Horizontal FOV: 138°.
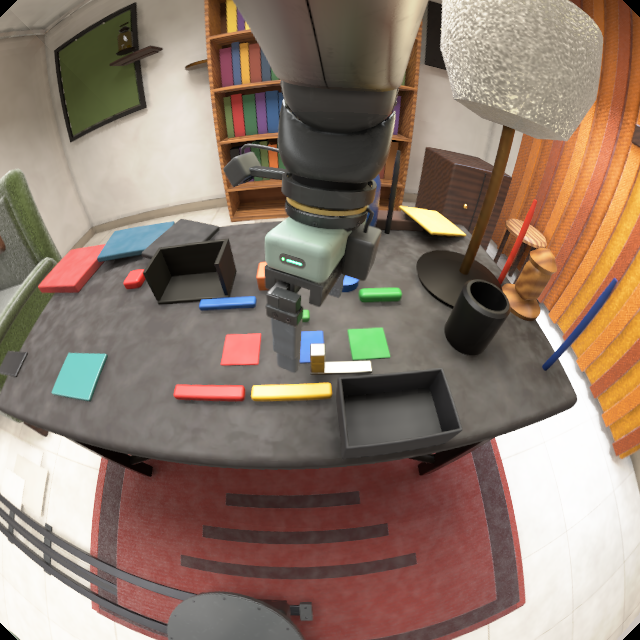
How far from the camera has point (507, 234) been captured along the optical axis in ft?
4.868

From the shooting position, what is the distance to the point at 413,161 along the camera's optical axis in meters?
2.236

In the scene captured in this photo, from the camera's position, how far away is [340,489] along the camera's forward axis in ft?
2.705

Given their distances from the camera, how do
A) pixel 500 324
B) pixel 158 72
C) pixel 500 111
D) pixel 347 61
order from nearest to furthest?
pixel 347 61, pixel 500 111, pixel 500 324, pixel 158 72

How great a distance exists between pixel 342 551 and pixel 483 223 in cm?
103.0

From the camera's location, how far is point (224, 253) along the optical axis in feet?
1.475

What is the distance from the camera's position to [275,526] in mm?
725

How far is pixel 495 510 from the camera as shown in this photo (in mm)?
703

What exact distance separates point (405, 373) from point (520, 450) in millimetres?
1126

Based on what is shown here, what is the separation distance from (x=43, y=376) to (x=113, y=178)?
2.889m

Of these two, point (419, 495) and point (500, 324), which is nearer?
point (500, 324)

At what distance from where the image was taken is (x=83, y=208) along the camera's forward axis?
2.130 m

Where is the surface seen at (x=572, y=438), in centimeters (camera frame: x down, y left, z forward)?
(63.0, -134.2, 84.9)

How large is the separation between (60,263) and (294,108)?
980mm

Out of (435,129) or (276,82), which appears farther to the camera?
(435,129)

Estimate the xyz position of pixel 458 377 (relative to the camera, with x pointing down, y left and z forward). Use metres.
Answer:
(0.089, -0.215, 0.367)

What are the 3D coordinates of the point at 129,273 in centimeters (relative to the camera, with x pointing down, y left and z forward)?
(-11.1, 45.4, 51.4)

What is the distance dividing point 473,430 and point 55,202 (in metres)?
3.663

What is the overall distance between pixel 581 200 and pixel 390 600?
2221mm

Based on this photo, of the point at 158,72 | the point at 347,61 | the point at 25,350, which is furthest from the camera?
the point at 158,72

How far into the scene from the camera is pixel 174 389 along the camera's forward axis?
352 millimetres

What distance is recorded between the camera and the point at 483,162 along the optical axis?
51.16 inches

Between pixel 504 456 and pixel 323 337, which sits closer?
pixel 323 337
